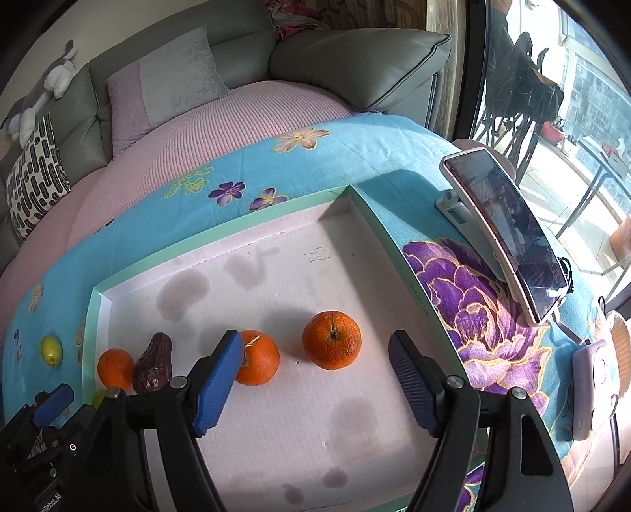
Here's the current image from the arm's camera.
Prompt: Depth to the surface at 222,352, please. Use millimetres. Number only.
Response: 93

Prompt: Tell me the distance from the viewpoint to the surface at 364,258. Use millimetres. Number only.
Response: 190

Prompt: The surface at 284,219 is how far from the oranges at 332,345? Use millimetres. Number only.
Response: 121

